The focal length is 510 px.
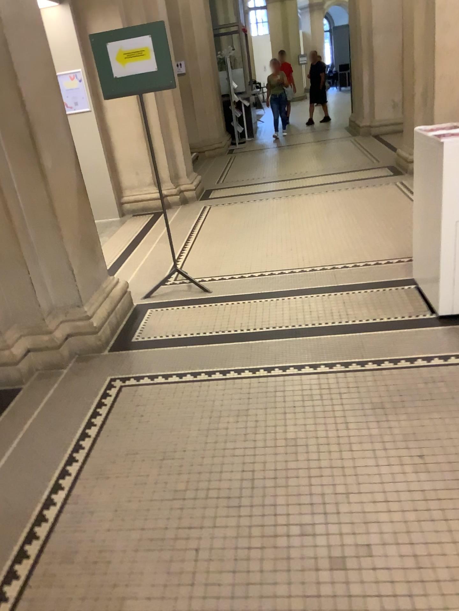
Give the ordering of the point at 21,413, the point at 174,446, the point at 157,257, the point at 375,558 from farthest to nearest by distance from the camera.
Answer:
1. the point at 157,257
2. the point at 21,413
3. the point at 174,446
4. the point at 375,558

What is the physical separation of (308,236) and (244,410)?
248 centimetres

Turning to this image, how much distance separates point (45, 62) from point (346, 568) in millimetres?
2905

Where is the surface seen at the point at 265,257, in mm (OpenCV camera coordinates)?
(308, -343, 4234)

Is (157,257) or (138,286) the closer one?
(138,286)

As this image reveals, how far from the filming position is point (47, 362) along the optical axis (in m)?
2.95

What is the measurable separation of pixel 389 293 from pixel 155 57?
216 centimetres

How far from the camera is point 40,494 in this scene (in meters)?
2.06

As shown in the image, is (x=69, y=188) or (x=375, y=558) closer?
(x=375, y=558)

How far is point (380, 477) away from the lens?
1.86 m

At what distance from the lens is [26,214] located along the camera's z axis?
2.81 meters

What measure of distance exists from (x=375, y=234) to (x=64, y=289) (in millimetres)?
2604

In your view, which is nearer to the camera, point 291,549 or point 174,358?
point 291,549

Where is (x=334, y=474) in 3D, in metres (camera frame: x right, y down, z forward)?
(0.40, 0.66, 1.91)

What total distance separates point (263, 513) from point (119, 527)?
1.72ft

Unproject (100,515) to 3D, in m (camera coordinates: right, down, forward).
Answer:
(-0.48, 0.82, 1.91)

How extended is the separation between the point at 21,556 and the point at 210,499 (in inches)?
27.3

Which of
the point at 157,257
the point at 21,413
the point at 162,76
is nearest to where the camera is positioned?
the point at 21,413

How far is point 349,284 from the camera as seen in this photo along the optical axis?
350cm

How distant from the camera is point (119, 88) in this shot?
340 centimetres

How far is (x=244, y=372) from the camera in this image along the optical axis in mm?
2701

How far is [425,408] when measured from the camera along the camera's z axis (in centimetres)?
218

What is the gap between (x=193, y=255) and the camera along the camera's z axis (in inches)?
178
